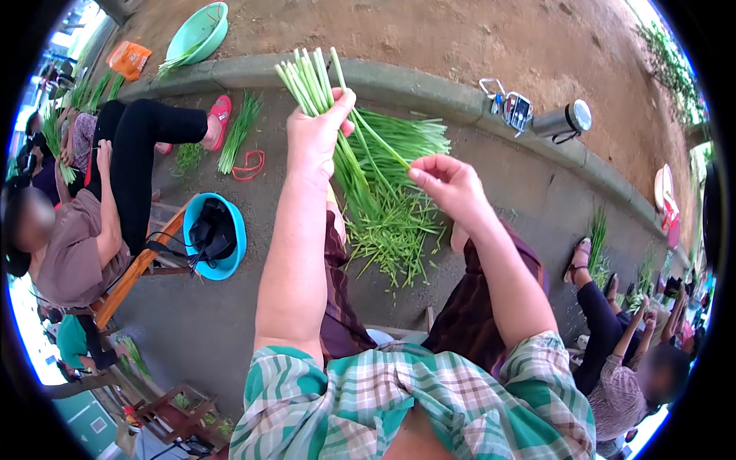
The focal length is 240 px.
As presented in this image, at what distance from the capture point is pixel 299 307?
26.1 cm

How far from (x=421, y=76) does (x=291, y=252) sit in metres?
0.658

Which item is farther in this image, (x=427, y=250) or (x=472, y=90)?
(x=427, y=250)

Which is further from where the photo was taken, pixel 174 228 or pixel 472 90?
pixel 174 228

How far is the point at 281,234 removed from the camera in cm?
25.4

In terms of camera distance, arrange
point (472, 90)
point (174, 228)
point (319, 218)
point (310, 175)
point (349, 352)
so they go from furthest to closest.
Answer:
1. point (174, 228)
2. point (472, 90)
3. point (349, 352)
4. point (319, 218)
5. point (310, 175)

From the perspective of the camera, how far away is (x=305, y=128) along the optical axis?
0.245 meters

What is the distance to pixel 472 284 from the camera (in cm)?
43.1

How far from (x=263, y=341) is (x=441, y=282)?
688 millimetres

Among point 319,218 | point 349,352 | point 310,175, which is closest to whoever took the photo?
point 310,175

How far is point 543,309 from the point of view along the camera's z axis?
0.237m

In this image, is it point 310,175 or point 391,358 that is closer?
point 310,175

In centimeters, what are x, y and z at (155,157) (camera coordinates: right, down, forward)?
(-111.1, -32.6, 85.1)

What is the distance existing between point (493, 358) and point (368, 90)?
2.587 ft

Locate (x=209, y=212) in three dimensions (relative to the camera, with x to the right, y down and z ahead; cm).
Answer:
(-58.0, -2.6, 74.8)

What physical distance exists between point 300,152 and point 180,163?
1.007 meters

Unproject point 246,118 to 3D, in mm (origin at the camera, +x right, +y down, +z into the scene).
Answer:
(-474, -405, 803)

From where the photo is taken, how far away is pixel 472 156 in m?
0.757

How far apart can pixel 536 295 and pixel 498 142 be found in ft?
2.310

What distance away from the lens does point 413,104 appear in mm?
697

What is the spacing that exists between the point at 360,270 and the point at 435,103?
608mm

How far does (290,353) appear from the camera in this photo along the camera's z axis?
23.1 centimetres

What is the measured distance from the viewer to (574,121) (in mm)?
401
